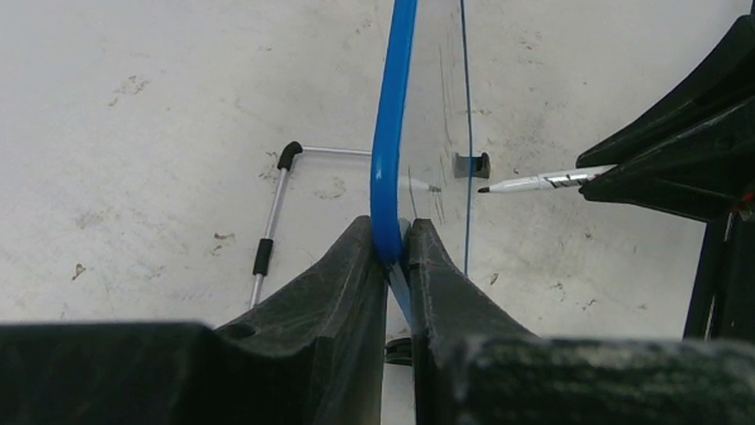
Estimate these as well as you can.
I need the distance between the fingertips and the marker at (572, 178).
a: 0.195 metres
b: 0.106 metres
a
